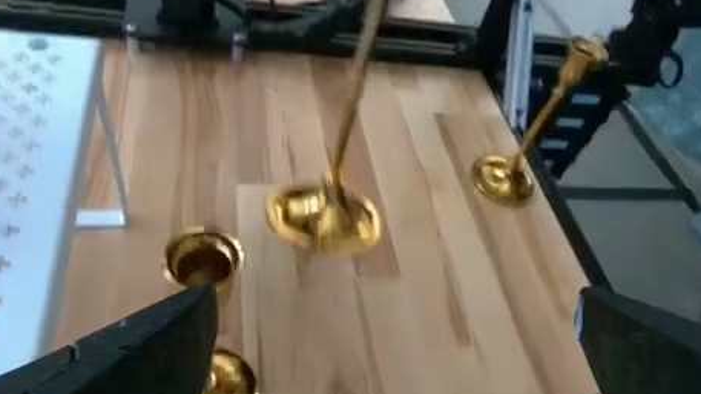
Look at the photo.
**how much further is the point at (194, 68) than the point at (102, 357) from the cam
Measure in centimeters.**
47.2 cm

**how much further is the point at (692, 169) than the point at (63, 112) from the cam
Measure in centimeters.**
201.2 cm

**how much further is the point at (413, 374) than the point at (151, 357) from the cam
Measure in centimeters.**
28.3 cm

**What's the depth to the point at (465, 331), in centimeters?**
39.6 cm

**Q: distance between the point at (151, 357) and the point at (413, 374), in centimeters?**
31.3 cm

**How far are the point at (63, 112) and the point at (102, 357) from each other, in centimeters?**
22.3 cm

**Please estimate how far the point at (692, 169) lies from the point at (465, 331). Measure in centimeters.**
239.6 cm

